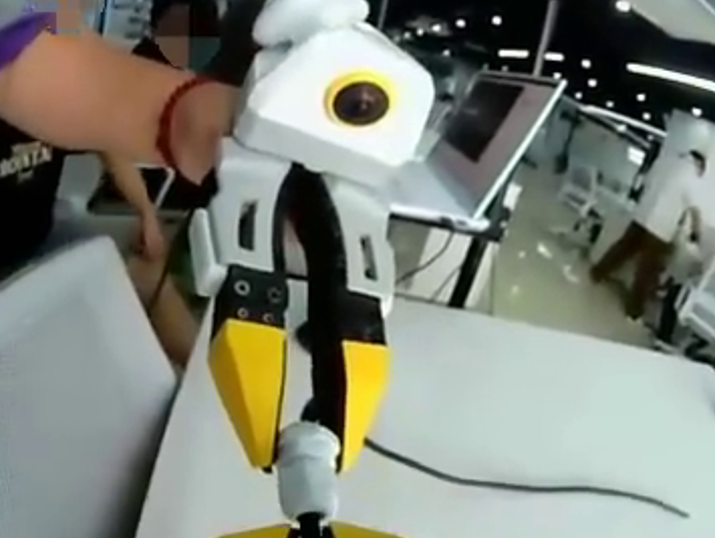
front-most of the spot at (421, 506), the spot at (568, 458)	The spot at (421, 506)
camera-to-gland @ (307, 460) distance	120 millimeters
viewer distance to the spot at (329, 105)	161 millimeters
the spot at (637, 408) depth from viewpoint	561 millimeters
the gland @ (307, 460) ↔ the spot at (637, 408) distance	667 millimeters
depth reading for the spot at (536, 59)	636 millimeters
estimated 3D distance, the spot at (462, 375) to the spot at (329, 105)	430 millimeters
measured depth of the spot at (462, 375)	517 millimeters
